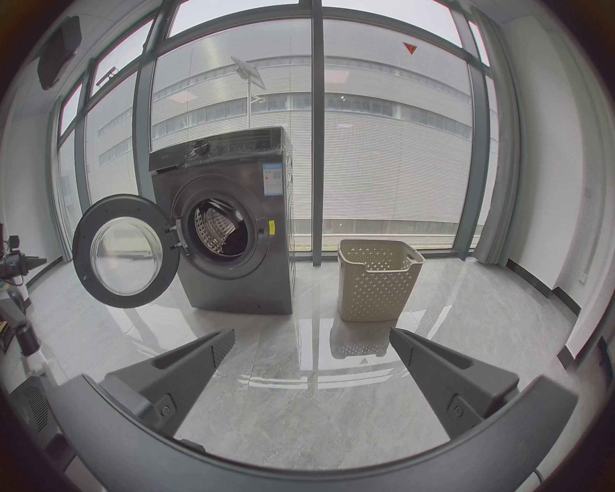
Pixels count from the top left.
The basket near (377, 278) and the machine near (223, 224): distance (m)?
0.676
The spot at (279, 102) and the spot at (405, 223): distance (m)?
1.341
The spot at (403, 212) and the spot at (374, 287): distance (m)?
0.872
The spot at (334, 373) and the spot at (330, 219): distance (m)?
0.992
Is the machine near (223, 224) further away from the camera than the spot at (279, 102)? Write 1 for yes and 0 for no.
0
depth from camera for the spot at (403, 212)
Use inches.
48.5
